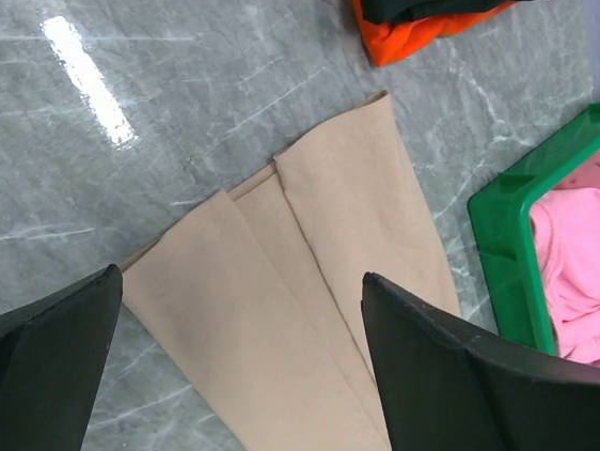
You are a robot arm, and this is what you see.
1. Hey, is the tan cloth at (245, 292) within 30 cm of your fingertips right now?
yes
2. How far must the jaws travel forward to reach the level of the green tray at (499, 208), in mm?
161 mm
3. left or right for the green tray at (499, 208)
right
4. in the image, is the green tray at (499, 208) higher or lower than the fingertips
higher
